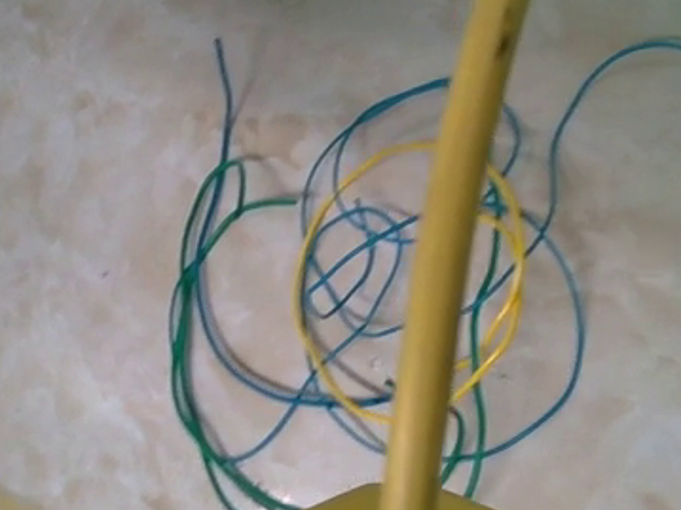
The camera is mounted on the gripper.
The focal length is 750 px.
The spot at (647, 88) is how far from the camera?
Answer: 0.286 metres
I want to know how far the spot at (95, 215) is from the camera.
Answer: 0.432 metres
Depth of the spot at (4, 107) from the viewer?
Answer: 0.492 metres
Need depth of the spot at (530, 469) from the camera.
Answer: 0.286 metres
